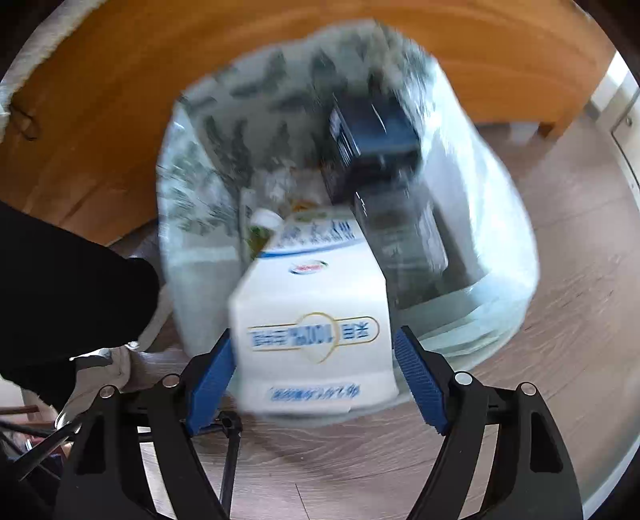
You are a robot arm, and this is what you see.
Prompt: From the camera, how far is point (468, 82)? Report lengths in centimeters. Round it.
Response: 22 cm

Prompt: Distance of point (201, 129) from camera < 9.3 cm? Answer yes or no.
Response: no

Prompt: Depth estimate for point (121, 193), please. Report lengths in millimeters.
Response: 273 mm

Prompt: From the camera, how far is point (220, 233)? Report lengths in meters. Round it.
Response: 0.19 m

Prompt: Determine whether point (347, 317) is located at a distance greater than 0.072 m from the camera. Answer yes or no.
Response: yes

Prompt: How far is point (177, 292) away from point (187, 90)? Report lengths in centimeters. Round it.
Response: 19 cm

